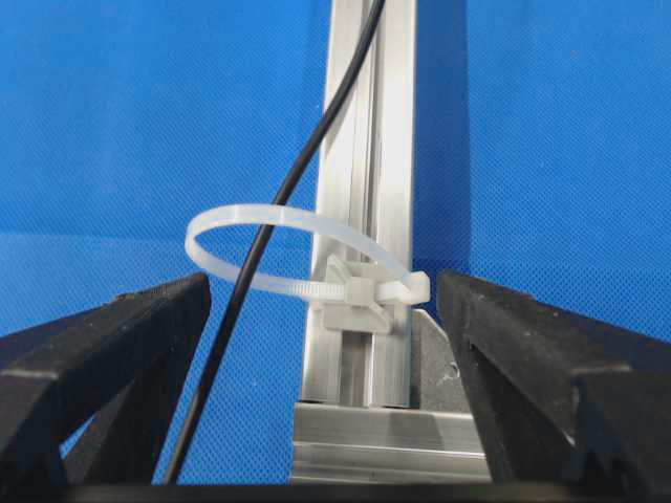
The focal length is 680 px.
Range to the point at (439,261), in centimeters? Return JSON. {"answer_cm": 22.3}
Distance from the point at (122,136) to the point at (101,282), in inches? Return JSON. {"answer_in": 2.2}
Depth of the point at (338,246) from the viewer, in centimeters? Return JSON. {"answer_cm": 19.5}
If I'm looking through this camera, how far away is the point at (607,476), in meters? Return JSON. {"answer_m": 0.075}
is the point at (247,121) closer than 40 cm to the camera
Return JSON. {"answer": true}
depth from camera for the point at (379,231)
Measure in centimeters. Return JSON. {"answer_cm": 20.0}
